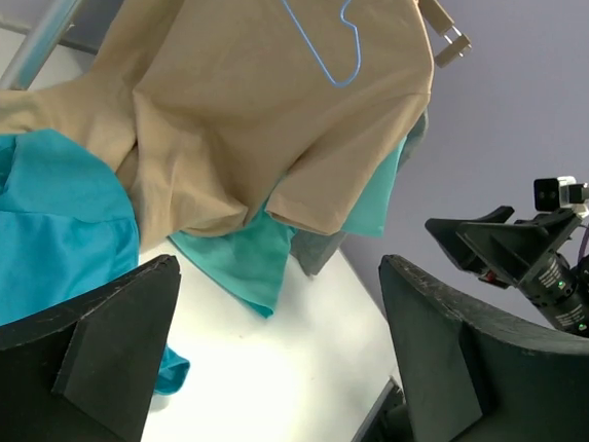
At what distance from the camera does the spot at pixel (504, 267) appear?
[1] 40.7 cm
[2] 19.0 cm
1
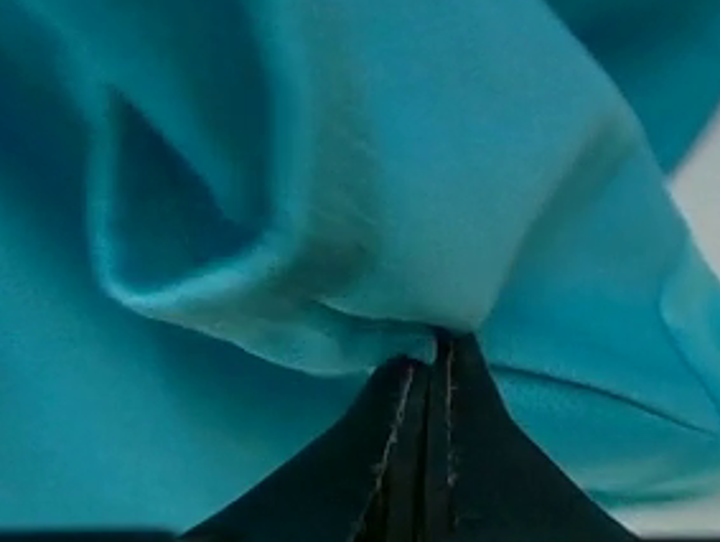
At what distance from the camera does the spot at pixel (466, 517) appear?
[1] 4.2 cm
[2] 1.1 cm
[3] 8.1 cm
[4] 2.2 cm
3
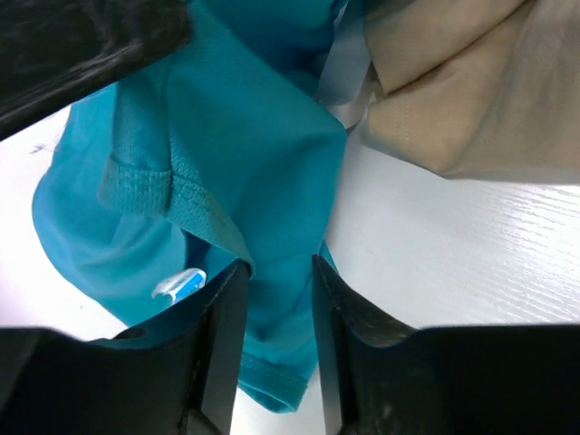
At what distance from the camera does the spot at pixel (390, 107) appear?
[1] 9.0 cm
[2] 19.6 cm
2
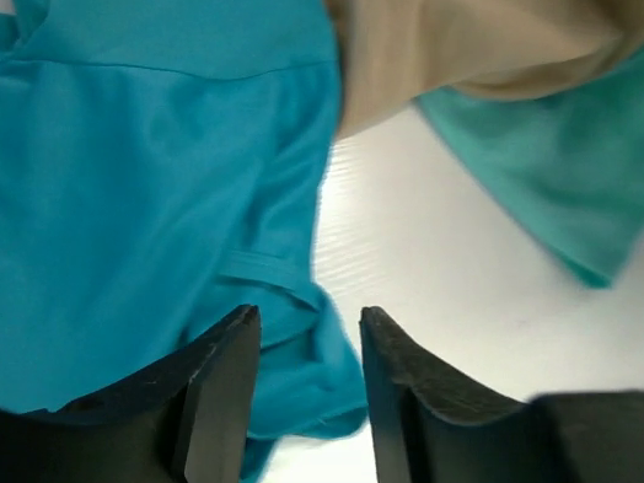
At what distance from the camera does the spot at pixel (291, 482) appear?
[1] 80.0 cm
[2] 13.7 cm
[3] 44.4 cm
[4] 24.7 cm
4
